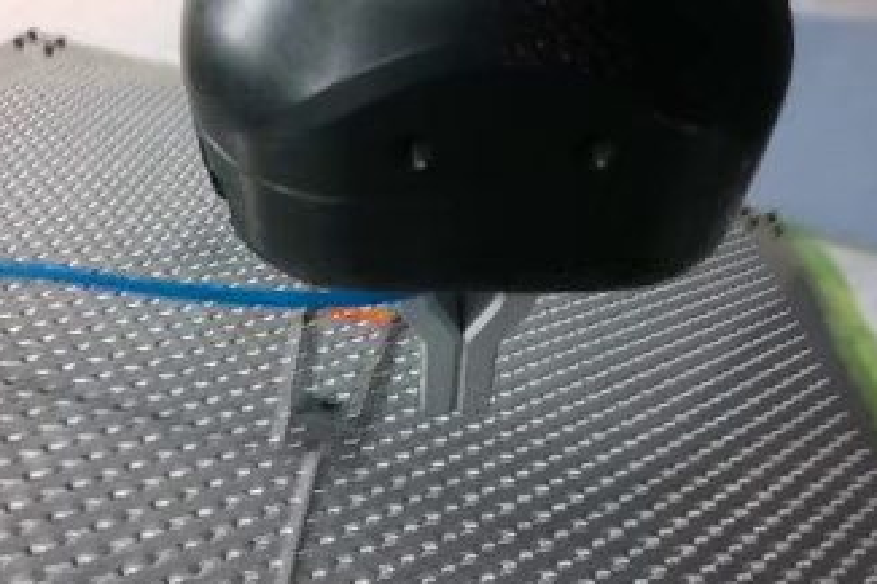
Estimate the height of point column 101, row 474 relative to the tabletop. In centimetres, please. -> 0.0
